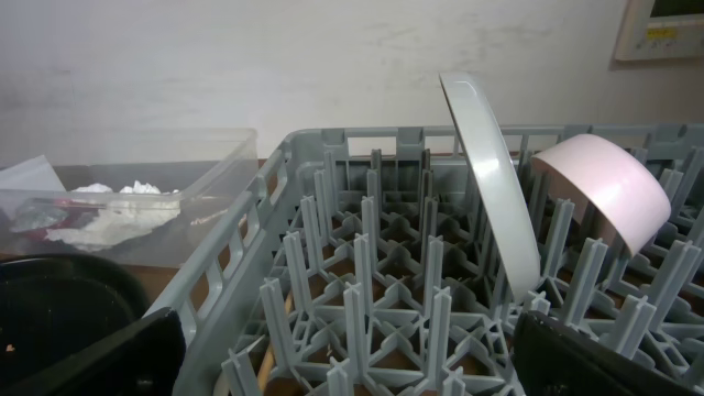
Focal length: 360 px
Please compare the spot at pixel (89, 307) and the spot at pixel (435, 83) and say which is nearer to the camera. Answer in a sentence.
In this photo, of the spot at pixel (89, 307) and the spot at pixel (435, 83), the one closer to the camera is the spot at pixel (89, 307).
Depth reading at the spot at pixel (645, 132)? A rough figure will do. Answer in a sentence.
The spot at pixel (645, 132) lies at roughly 39 cm from the camera.
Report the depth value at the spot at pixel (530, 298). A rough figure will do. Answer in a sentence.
Relative to the camera, the spot at pixel (530, 298) sits at a depth of 20 cm.
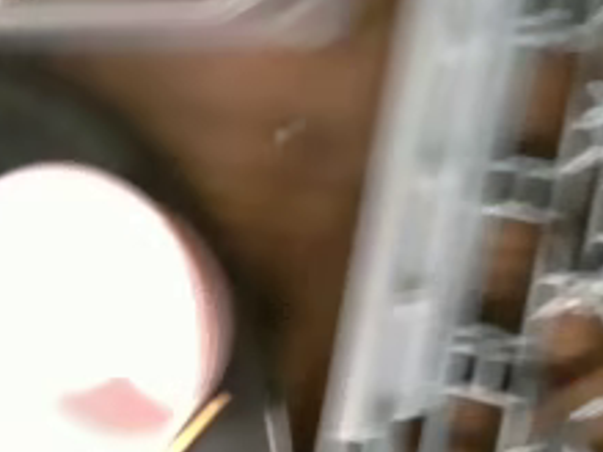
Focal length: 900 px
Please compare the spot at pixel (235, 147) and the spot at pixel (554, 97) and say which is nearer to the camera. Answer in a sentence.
In this photo, of the spot at pixel (235, 147) and the spot at pixel (554, 97), the one closer to the camera is the spot at pixel (554, 97).
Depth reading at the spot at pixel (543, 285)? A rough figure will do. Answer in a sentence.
The spot at pixel (543, 285) lies at roughly 31 cm from the camera.
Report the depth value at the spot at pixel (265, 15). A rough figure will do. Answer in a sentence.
Relative to the camera, the spot at pixel (265, 15) sits at a depth of 37 cm.
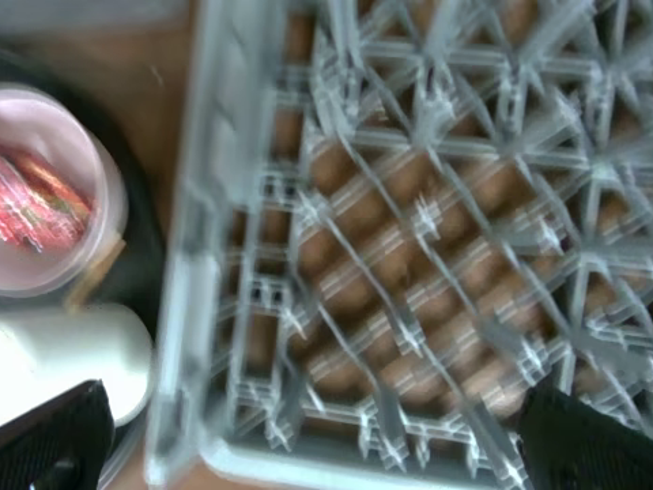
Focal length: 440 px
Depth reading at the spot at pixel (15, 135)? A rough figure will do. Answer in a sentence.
The spot at pixel (15, 135) lies at roughly 27 cm from the camera.
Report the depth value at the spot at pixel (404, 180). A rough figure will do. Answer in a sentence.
Relative to the camera, the spot at pixel (404, 180) sits at a depth of 29 cm.
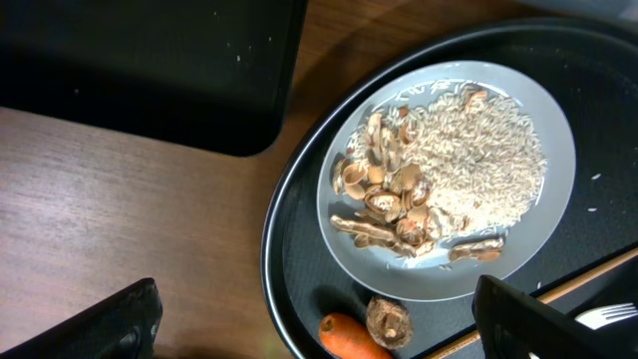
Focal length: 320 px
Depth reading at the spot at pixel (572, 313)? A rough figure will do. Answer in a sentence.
The spot at pixel (572, 313) lies at roughly 30 cm from the camera.
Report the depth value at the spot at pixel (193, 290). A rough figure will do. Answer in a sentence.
Relative to the camera, the spot at pixel (193, 290) sits at a depth of 28 cm.
